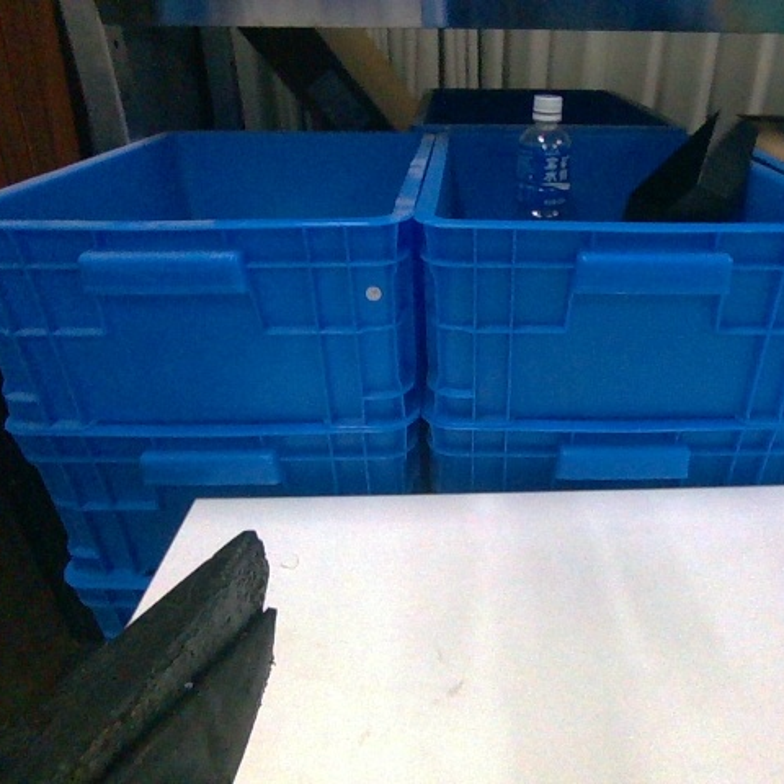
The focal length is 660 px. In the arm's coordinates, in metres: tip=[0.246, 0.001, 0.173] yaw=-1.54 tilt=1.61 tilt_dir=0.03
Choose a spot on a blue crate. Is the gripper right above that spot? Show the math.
Blue crate: pixel (198, 278)
Where the gripper would land: below the image
Error right in the image ≈ -0.191 m
Error up in the image ≈ 0.334 m
Image right, in the arm's axes = (cos(yaw), sin(yaw)) = (cos(-1.54), sin(-1.54)) = (0.031, -1.000)
Image up, in the arm's axes = (-sin(yaw), cos(yaw)) = (1.000, 0.031)
Move = error right × image right + error up × image up = -0.191 × (0.031, -1.000) + 0.334 × (1.000, 0.031) = (0.328, 0.201) m
New position = tip + move = (0.246, 0.001) + (0.328, 0.201) = (0.574, 0.202) m
Length of the move = √(0.328² + 0.201²) = 0.385 m
Lined up (within 0.02 m)? 0.385 ≥ 0.02, so no
